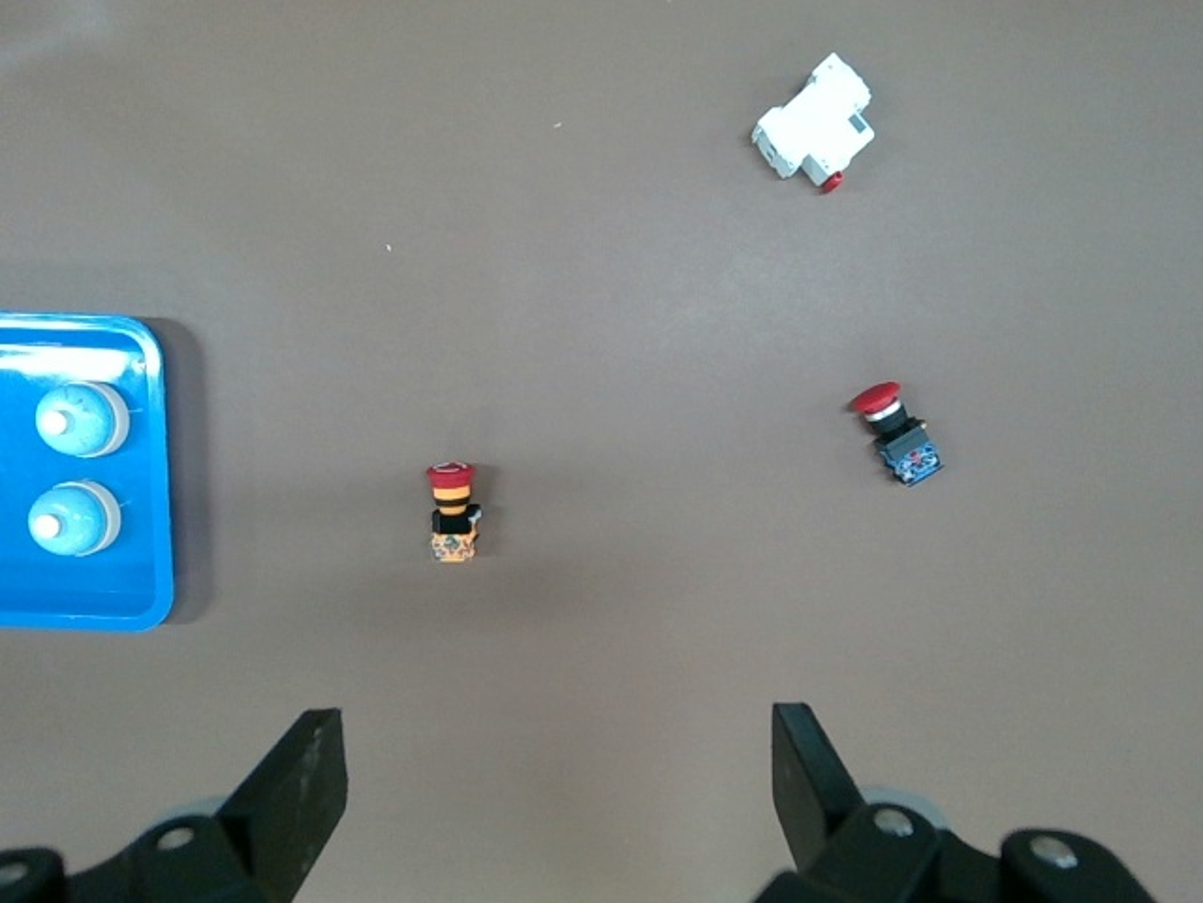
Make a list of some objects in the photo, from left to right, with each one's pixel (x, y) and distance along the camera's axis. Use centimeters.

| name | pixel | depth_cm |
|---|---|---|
| blue bottle | [74, 418] | 57.6 |
| blue bottle | [81, 518] | 58.5 |
| blue tray | [128, 586] | 63.1 |
| toy figure | [453, 533] | 58.8 |
| white toy car | [818, 132] | 53.5 |
| toy figure | [903, 443] | 56.7 |

